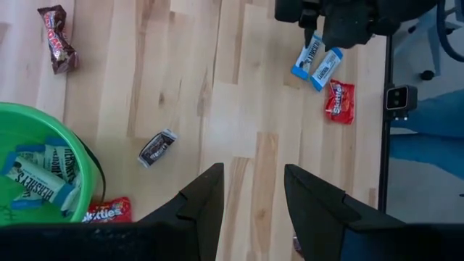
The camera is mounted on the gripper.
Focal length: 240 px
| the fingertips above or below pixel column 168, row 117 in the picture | Below. |
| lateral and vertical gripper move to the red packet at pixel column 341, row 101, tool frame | Right by 7.7 in, then down by 1.6 in. |
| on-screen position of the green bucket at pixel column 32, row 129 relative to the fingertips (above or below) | Above. |
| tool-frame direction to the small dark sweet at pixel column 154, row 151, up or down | Down. |
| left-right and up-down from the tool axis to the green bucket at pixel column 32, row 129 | Left by 10.5 in, then down by 1.6 in. |
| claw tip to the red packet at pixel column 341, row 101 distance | 15.9 in. |
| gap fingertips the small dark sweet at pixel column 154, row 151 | 11.6 in. |
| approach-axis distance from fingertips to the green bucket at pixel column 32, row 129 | 7.1 in. |
